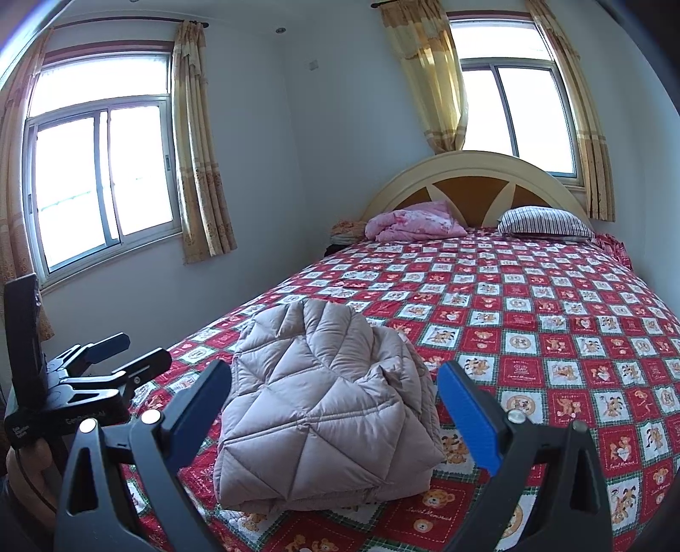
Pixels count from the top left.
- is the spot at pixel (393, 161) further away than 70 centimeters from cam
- Yes
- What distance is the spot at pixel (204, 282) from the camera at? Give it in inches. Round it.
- 54 inches
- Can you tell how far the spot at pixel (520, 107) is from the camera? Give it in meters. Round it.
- 1.03 meters
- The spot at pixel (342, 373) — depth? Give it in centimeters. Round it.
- 26 centimeters
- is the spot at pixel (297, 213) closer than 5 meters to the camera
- Yes
